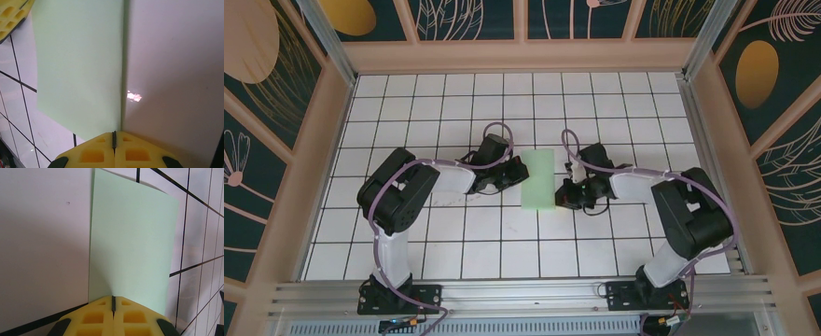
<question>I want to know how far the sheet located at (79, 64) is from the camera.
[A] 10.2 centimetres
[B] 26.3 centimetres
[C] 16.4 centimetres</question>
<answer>A</answer>
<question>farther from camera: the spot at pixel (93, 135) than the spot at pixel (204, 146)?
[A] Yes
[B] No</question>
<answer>A</answer>
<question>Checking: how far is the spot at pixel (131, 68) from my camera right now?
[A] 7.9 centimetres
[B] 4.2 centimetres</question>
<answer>A</answer>
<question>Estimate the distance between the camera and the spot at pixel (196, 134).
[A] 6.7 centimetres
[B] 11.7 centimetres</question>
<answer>A</answer>
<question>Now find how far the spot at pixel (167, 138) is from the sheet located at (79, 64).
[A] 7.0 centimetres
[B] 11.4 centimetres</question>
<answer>A</answer>
